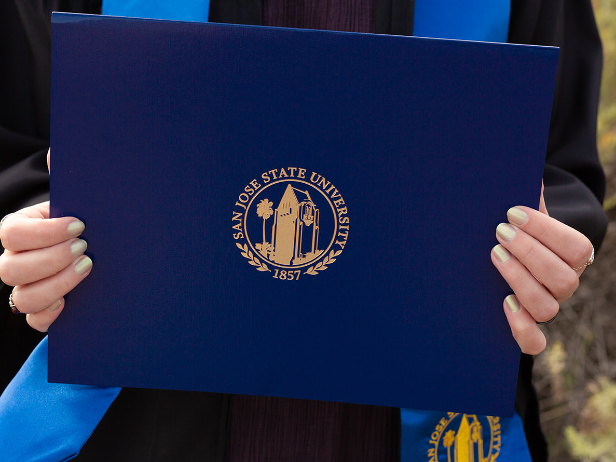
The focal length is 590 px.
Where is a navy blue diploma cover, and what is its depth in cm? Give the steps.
Location: (293, 208)
Endpoints: (52, 187), (534, 204)
Apparent span = √((534 − 52)² + (204 − 187)²) = 482 px
True span ≈ 29.2 cm
Distance = focal length × true span ÷ apparent span = 590 × 29.2 ÷ 482 = 35.7 cm
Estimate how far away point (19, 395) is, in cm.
40.0
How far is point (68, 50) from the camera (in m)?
0.341
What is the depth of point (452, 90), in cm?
34.3
